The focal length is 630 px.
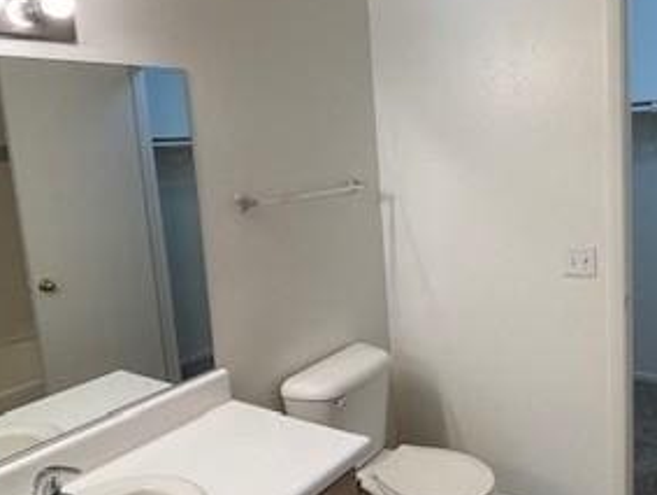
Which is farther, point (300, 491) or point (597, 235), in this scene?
point (597, 235)

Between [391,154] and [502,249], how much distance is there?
1.96 feet

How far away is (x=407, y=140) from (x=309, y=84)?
0.48 m

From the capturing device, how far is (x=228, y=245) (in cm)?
198

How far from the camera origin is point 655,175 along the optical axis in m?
3.26

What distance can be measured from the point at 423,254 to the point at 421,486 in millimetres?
903

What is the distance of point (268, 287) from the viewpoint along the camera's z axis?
2.11m

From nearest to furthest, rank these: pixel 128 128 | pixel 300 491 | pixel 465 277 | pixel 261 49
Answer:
pixel 300 491 → pixel 128 128 → pixel 261 49 → pixel 465 277

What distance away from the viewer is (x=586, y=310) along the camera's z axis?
2.14 metres

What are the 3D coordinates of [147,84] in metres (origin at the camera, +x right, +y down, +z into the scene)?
(-0.48, -0.45, 1.75)

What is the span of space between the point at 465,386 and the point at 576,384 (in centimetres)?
47

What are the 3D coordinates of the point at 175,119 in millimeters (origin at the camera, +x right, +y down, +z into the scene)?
(-424, -366, 1812)

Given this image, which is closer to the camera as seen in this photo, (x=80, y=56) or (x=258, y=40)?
(x=80, y=56)

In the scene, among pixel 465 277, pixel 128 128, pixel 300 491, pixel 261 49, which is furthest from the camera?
pixel 465 277

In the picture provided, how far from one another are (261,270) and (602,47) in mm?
1325

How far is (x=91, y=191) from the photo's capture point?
1686mm

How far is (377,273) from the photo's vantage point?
2.61 metres

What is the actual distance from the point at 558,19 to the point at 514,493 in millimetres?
1810

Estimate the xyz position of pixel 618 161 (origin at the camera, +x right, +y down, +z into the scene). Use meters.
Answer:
(0.96, -0.28, 1.96)

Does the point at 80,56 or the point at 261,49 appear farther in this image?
the point at 261,49

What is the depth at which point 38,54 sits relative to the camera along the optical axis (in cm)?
152

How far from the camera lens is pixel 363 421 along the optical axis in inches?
90.0

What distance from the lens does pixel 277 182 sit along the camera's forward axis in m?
2.12
